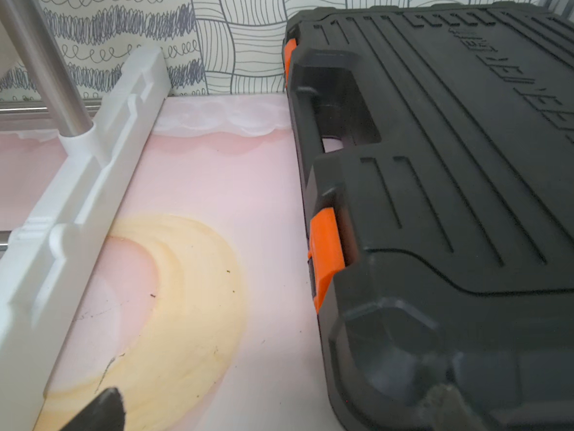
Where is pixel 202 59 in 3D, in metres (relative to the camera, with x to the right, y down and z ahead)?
(-0.106, -0.179, 0.401)

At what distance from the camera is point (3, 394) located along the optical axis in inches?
5.65

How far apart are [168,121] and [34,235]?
19.7cm

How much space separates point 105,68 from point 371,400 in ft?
1.46

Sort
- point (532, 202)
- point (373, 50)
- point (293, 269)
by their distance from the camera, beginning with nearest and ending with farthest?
1. point (532, 202)
2. point (293, 269)
3. point (373, 50)

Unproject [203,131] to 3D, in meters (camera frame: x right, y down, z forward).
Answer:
(-0.089, -0.083, 0.343)

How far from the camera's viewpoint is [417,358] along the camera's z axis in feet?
0.37

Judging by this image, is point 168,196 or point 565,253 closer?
point 565,253

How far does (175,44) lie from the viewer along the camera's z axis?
386 mm

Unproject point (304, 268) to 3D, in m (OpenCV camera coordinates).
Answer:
(0.011, 0.034, 0.231)

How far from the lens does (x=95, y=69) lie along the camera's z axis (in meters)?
0.40

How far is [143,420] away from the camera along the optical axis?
16.5 cm

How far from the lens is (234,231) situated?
253mm

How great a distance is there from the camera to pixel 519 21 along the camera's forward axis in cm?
34.2

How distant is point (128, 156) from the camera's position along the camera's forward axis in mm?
280

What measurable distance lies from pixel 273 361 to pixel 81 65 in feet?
1.34

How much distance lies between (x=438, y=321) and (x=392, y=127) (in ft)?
0.42

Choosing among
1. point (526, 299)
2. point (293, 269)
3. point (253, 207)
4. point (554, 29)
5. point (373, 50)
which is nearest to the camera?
point (526, 299)

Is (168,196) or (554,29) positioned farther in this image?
(554,29)

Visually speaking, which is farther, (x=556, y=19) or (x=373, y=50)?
(x=556, y=19)

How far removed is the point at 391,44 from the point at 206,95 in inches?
9.56

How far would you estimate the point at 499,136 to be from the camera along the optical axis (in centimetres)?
20.2

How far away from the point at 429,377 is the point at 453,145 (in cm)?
13.2
